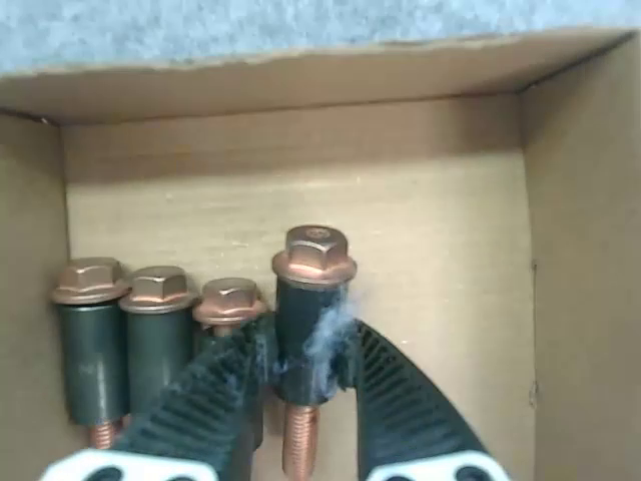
Prompt: delta depth the cardboard box @ (431, 241) vs pixel (601, 124)?
Response: Depth difference is 1.6 in.

Prompt: what depth is pixel (422, 161) at
Response: The depth is 5.6 in.

Prompt: How far into the scene is pixel (98, 138), counting from the camera?
Response: About 5.5 in from the camera.

Prompt: Roughly how far is pixel (98, 138) from the cardboard box @ (431, 241) in the actual scene?
Response: Roughly 4.3 in.

Prompt: What depth would a depth sensor at the camera report for pixel (413, 440)?
Response: 3.2 in or so.

Prompt: Pixel (422, 161) from pixel (79, 54), distance?
Response: Roughly 3.7 in in a straight line.

Prompt: Find out if pixel (79, 54) is farther than 6.5 in from the camera
Response: no

